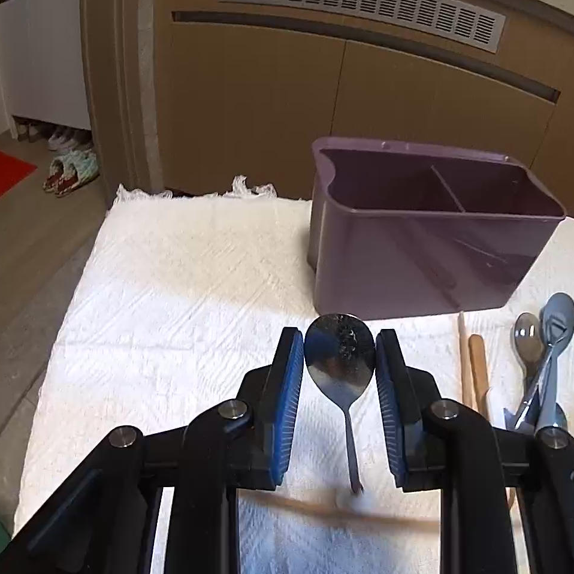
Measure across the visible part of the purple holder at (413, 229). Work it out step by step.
Physical size ≈ 13.5 cm
Edge pixels: (431, 314), (440, 146)
Apparent size = √((440 − 431)² + (314 − 146)²) = 168 px
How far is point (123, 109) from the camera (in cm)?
76.6
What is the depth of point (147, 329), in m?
0.238
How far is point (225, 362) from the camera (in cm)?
23.3
